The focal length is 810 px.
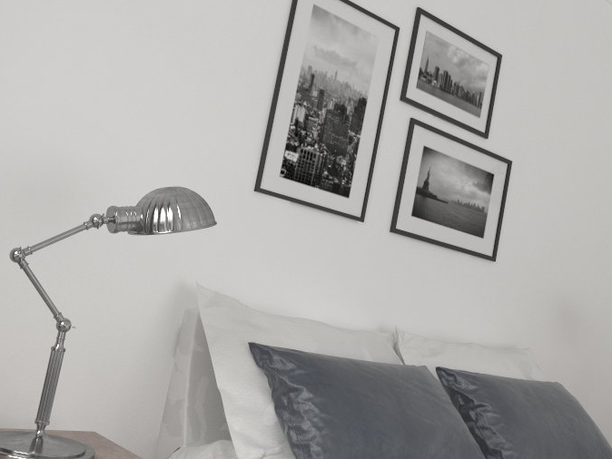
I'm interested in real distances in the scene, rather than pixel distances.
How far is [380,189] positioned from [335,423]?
122 centimetres

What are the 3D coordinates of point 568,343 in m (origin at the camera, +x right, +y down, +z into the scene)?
(1.39, 0.60, 4.22)

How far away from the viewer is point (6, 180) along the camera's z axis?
2296 mm

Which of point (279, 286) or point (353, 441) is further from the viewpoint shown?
point (279, 286)

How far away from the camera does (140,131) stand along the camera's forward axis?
2.55 meters

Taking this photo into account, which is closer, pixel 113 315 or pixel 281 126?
pixel 113 315

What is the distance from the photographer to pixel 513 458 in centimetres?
278

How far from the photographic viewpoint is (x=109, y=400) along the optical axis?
8.35ft

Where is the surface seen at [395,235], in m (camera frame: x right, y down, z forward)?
(0.37, 0.02, 3.33)

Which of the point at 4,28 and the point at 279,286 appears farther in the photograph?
the point at 279,286

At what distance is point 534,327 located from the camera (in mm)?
4011

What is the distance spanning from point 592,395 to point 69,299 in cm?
309

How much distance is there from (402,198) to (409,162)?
153 mm

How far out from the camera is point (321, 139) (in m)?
3.03

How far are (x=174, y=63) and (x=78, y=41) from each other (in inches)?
13.0

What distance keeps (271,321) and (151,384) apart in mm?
440

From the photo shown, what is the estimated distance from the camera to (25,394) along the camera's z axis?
237 cm

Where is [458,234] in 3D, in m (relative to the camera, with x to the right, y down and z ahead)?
(0.68, 0.02, 3.58)

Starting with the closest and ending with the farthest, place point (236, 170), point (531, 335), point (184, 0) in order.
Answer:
point (184, 0) → point (236, 170) → point (531, 335)

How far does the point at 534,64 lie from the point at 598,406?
76.7 inches

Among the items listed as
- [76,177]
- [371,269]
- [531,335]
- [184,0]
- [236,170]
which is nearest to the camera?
[76,177]

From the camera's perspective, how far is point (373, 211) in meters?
3.24

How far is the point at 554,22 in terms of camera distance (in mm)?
3973
